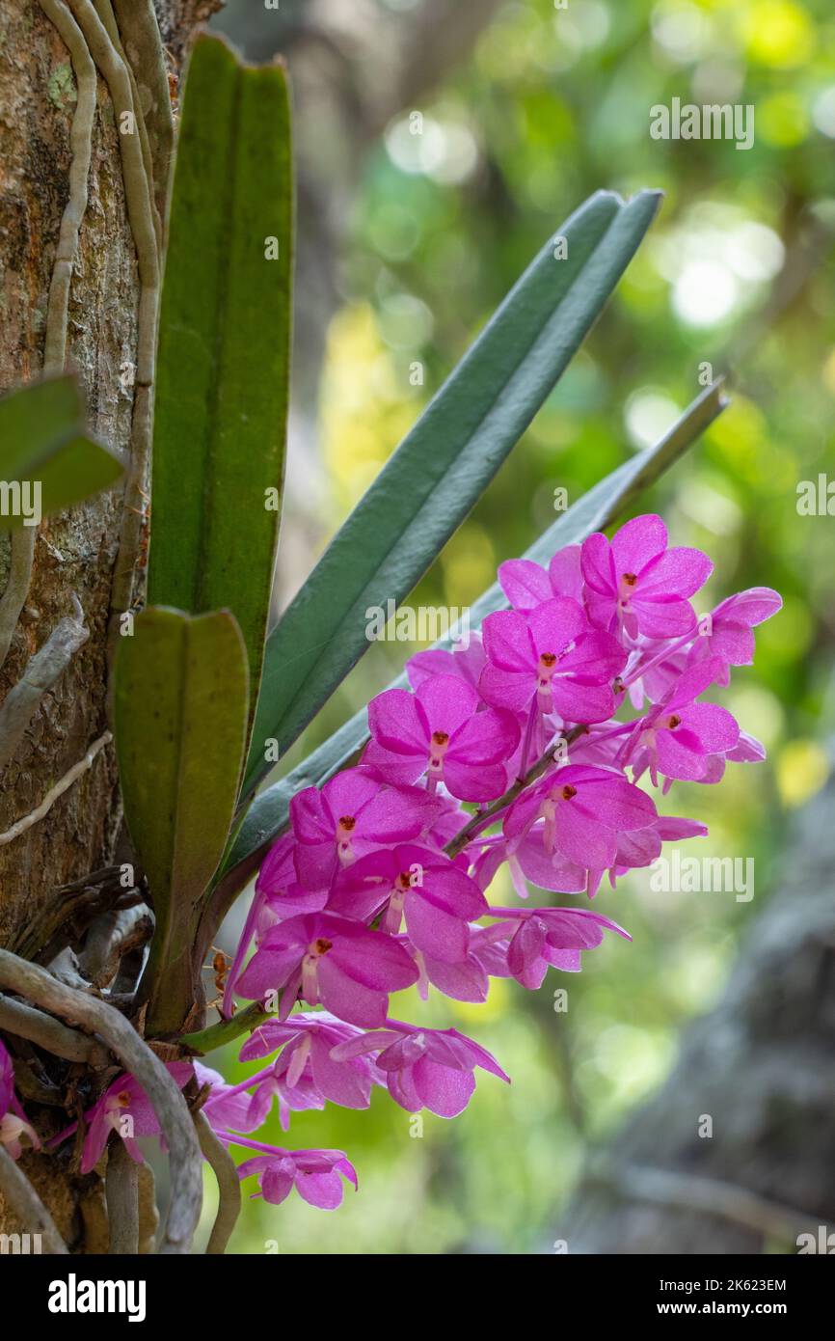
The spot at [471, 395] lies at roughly 0.408 meters from the camera.
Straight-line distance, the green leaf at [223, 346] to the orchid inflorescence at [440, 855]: 0.097 meters.
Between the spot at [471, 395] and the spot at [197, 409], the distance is 0.096 meters.
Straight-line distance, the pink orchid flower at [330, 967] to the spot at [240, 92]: 0.150 meters.
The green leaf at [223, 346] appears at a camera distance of 0.323 meters.
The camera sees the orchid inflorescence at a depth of 0.322 meters.
